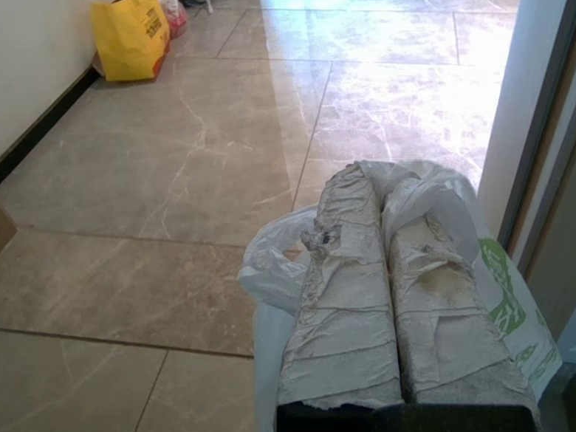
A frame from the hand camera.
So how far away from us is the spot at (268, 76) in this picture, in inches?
Roughly 61.4 in.

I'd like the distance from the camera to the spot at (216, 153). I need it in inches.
The spot at (216, 153) sits about 51.1 in away.

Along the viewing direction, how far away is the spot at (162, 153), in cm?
Maybe 132.1 cm.

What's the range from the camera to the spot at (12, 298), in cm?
Roughly 102.6 cm from the viewpoint.

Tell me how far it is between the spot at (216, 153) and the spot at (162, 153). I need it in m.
Around 0.147 m, point to point.

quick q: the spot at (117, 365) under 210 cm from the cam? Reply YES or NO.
YES

